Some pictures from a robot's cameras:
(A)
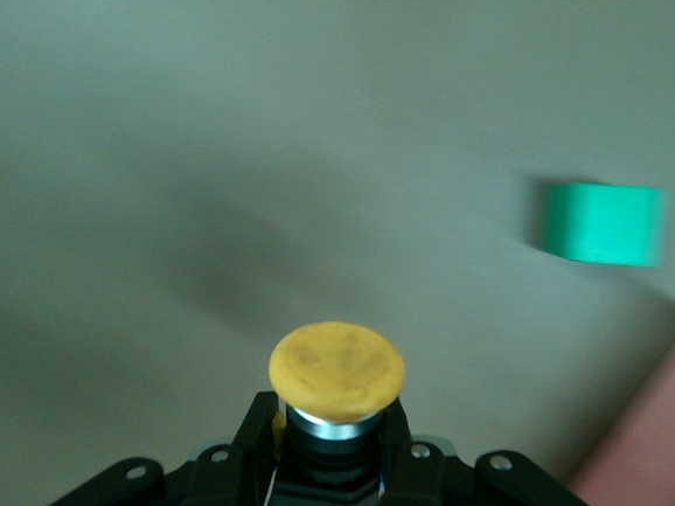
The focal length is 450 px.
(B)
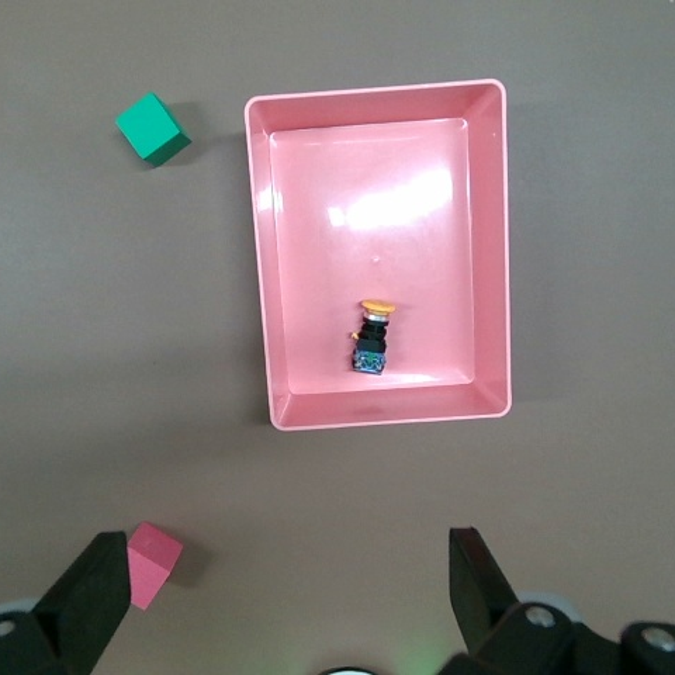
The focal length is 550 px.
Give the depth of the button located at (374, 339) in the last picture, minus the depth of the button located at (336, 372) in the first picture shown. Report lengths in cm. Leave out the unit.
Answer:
47.2
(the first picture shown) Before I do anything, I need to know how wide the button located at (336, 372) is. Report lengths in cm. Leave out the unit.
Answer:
4.0
